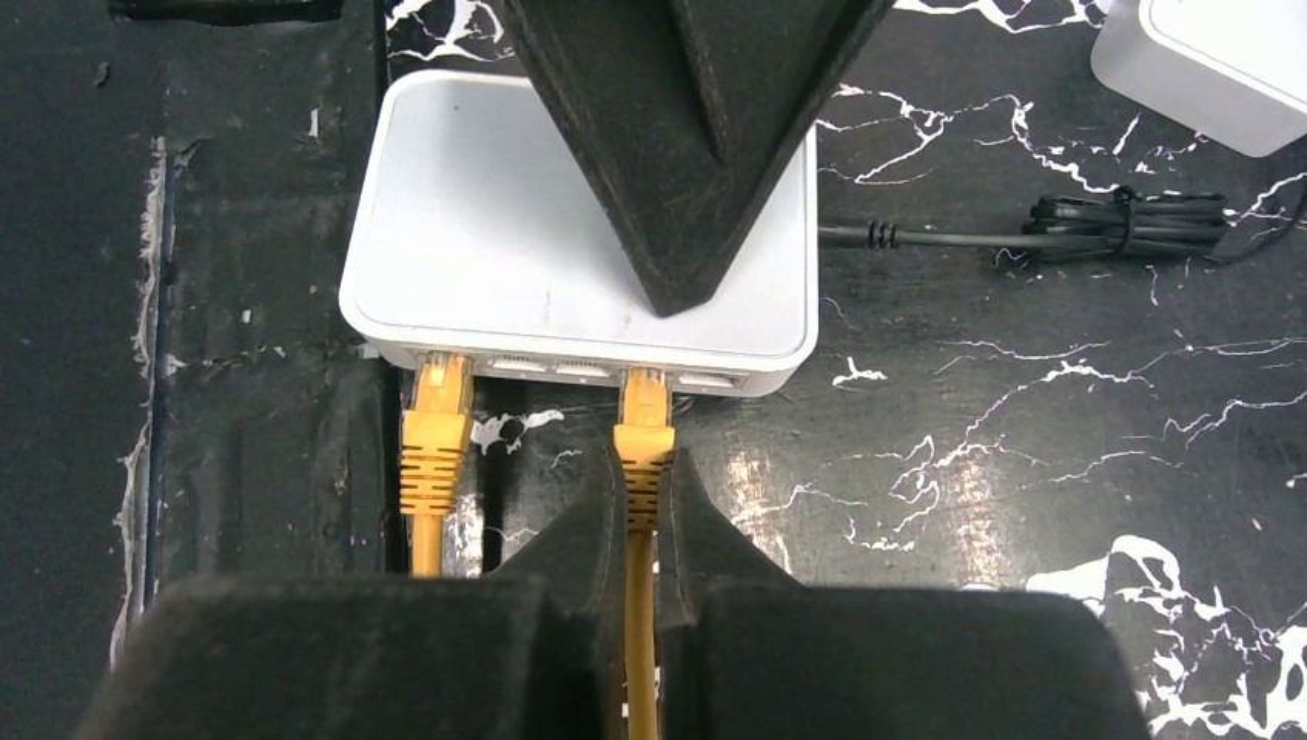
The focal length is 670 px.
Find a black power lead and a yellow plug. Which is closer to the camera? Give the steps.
Black power lead: pixel (1145, 227), depth: about 19.6 cm
Yellow plug: pixel (438, 420), depth: about 14.0 cm
Comparison: 14.0 < 19.6
Answer: yellow plug
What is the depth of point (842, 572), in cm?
18.4
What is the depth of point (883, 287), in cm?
20.3
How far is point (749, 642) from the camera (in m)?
0.033
